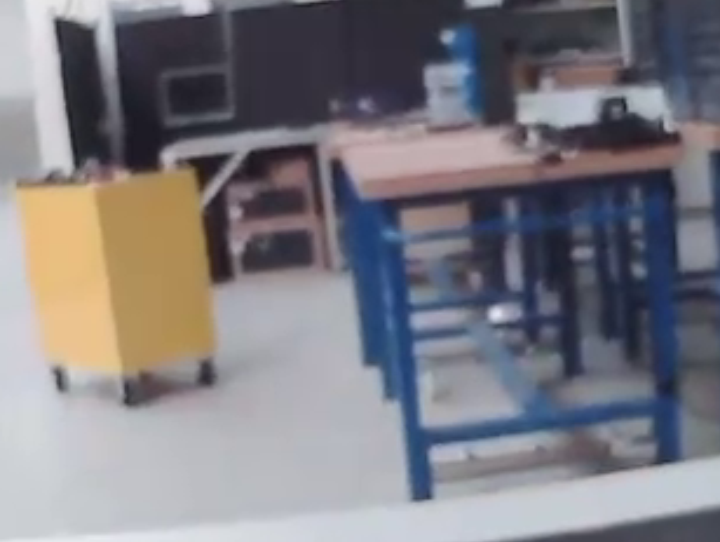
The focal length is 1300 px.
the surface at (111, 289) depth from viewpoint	453 centimetres.
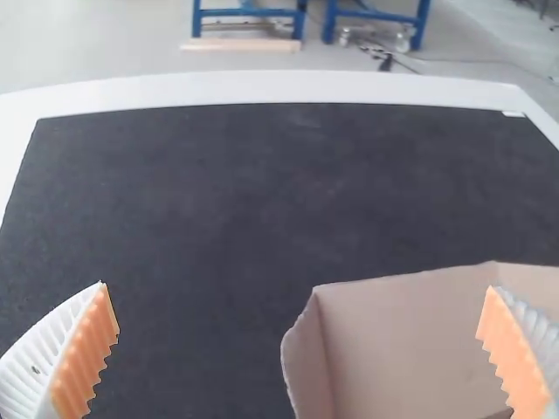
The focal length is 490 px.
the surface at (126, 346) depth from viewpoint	43 centimetres.
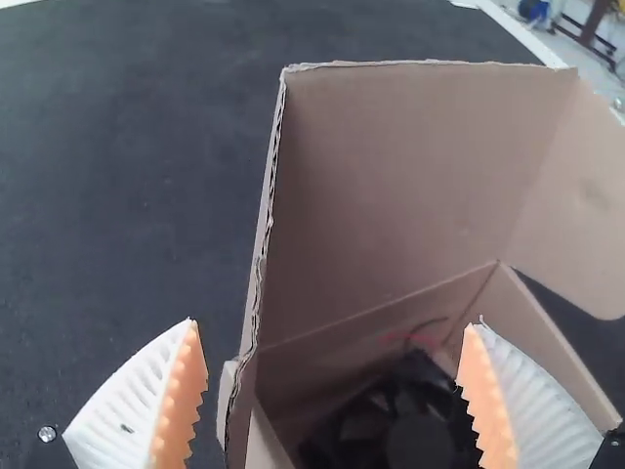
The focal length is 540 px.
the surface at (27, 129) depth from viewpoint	40 centimetres.
